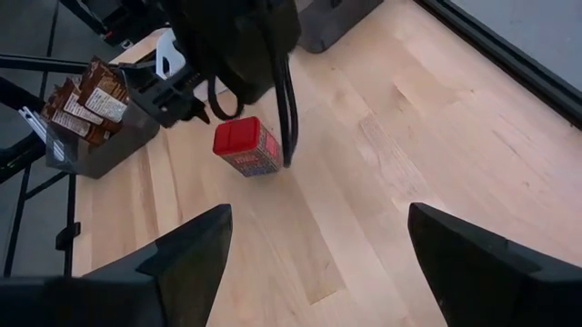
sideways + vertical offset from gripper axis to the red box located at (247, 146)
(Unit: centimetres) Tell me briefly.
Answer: The gripper should go 6.5 cm left and 5.3 cm down.
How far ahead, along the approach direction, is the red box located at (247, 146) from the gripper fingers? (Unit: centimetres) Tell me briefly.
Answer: 25.7 cm along the approach axis.
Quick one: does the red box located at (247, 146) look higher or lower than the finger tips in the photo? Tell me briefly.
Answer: The red box located at (247, 146) is higher in the photo.
